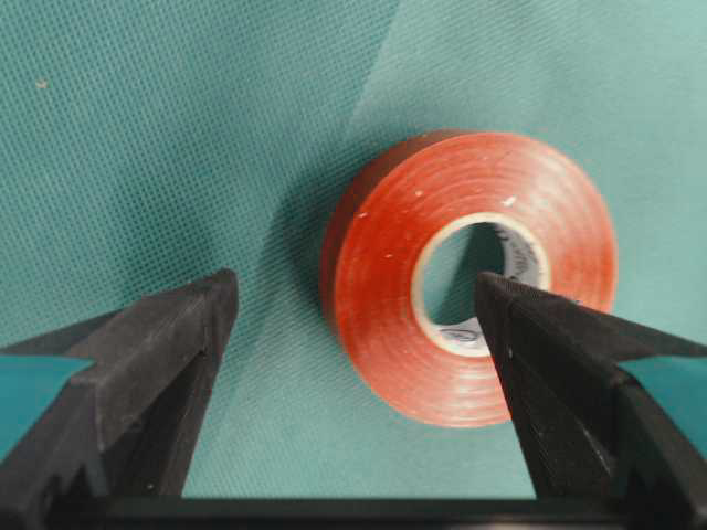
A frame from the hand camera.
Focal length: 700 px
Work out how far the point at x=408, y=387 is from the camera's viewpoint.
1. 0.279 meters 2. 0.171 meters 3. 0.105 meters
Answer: 2.
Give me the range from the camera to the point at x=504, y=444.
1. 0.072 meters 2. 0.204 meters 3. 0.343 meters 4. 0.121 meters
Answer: 2.
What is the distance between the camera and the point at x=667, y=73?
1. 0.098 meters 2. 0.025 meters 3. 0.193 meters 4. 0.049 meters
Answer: 3.
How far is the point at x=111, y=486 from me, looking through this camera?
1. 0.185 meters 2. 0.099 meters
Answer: 2.
